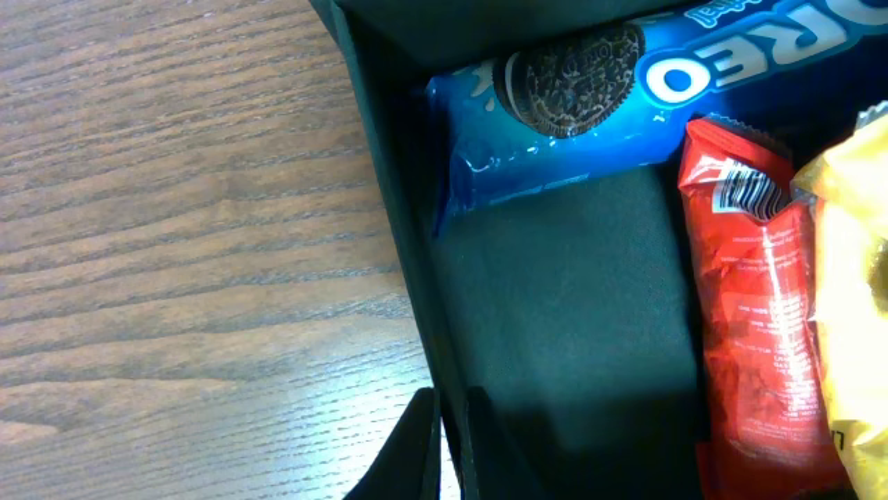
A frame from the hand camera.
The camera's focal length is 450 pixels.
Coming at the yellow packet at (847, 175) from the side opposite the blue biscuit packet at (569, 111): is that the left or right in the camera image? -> right
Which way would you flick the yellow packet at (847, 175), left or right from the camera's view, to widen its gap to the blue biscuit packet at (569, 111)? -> right
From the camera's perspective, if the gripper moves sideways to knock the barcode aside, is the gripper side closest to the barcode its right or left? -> right
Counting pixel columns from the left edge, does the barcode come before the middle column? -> no
